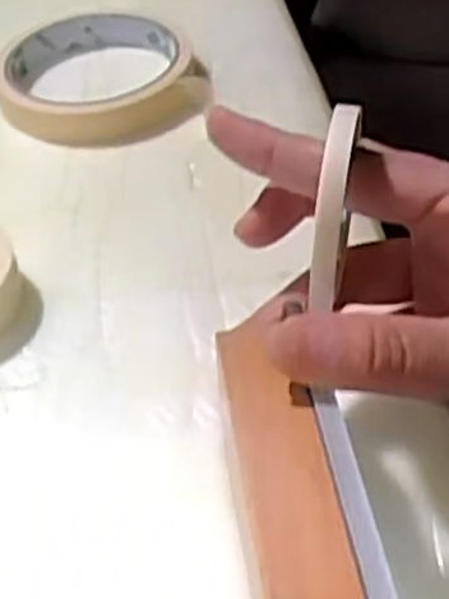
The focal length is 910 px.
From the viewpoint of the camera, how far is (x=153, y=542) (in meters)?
0.259

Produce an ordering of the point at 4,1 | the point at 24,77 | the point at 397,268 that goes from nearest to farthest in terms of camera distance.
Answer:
the point at 397,268 → the point at 24,77 → the point at 4,1

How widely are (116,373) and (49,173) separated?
119 mm

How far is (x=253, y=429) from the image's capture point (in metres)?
0.218

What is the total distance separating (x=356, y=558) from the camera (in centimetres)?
19.3

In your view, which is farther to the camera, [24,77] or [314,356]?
[24,77]

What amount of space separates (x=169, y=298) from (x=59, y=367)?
0.047m

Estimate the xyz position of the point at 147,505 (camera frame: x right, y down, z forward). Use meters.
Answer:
(-0.023, 0.061, 0.267)

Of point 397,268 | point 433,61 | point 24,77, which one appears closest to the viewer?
point 397,268

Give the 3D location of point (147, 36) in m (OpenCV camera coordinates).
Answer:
(-0.038, -0.130, 0.452)

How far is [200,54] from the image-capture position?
1.472 ft

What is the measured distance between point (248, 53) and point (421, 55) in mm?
257

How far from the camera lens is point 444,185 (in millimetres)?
235

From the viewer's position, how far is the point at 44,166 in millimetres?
392

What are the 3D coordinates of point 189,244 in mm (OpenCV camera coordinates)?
(-14, -21, 351)

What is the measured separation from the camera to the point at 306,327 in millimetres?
224

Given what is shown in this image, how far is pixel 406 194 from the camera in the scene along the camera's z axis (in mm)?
237

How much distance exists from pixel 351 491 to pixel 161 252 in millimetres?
166

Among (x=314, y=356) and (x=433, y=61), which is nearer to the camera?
(x=314, y=356)

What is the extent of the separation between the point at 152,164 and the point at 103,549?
0.601ft

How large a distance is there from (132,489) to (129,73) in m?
0.254

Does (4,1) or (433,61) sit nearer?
(4,1)

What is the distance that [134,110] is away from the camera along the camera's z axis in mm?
395
